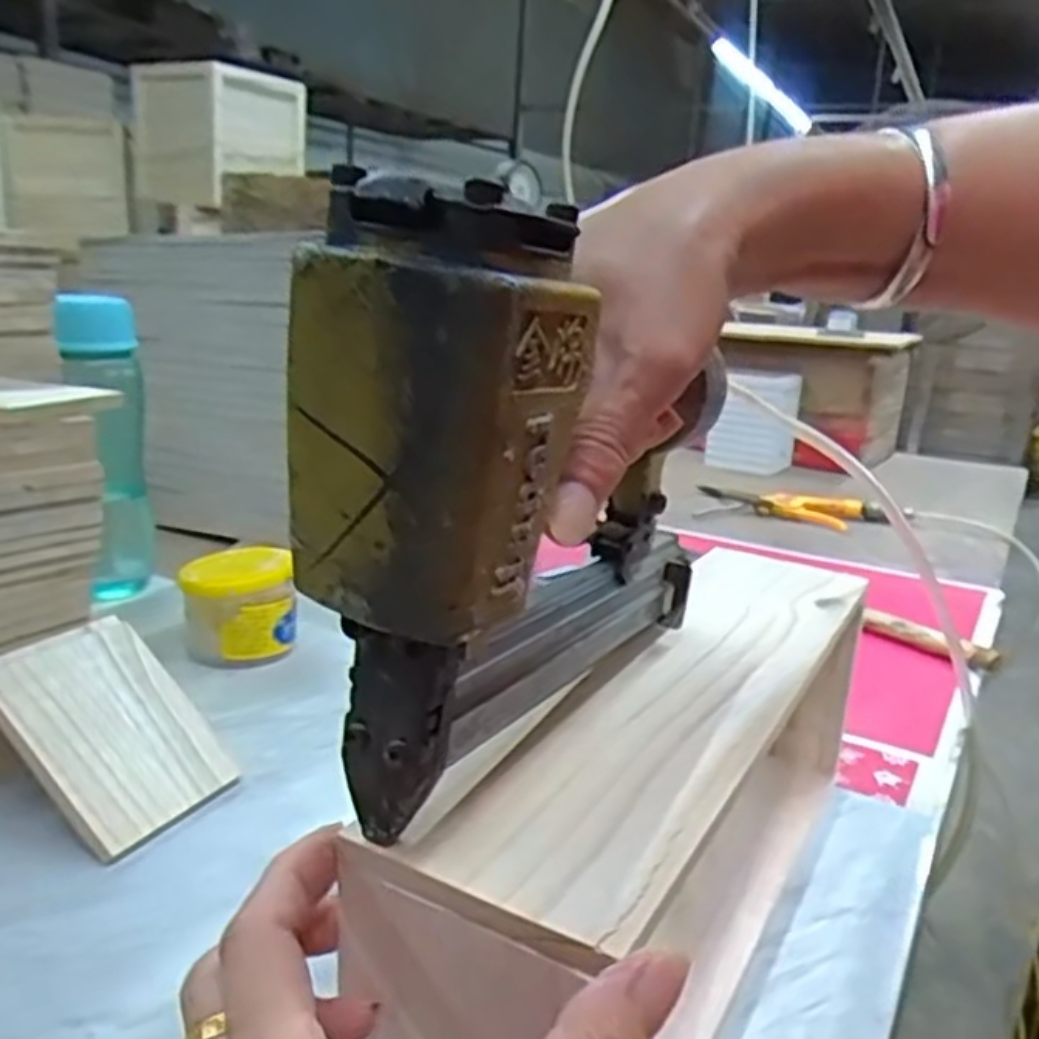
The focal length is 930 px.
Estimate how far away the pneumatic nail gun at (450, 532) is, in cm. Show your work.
Edges: (384, 171), (384, 844)
Physical span ≈ 21.7 cm
Apparent span = 844 - 171 = 673 px
Depth = focal length · physical span / apparent span = 930 · 21.7 / 673 = 30.0 cm
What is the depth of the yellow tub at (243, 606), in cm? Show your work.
Edges: (236, 547), (236, 666)
Physical span ≈ 8.5 cm
Apparent span = 666 - 547 = 119 px
Depth = focal length · physical span / apparent span = 930 · 8.5 / 119 = 66.4 cm
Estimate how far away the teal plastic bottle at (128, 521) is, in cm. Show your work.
Edges: (85, 292), (130, 598)
Physical span ≈ 24.3 cm
Apparent span = √((130 - 85)² + (598 - 292)²) = 309 px
Depth = focal length · physical span / apparent span = 930 · 24.3 / 309 = 73.1 cm
